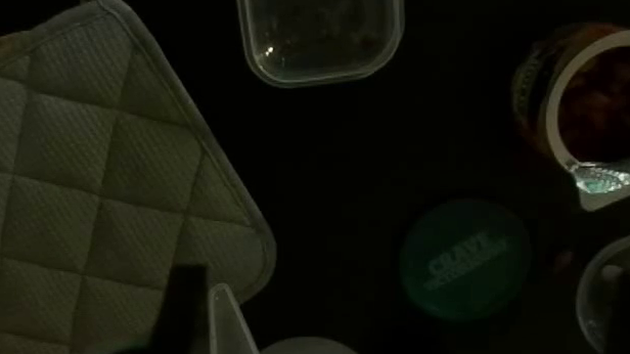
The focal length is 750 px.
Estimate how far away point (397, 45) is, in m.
0.430
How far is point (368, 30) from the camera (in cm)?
43.4
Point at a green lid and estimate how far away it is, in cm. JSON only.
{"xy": [466, 253], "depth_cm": 49.4}
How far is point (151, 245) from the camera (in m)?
0.465
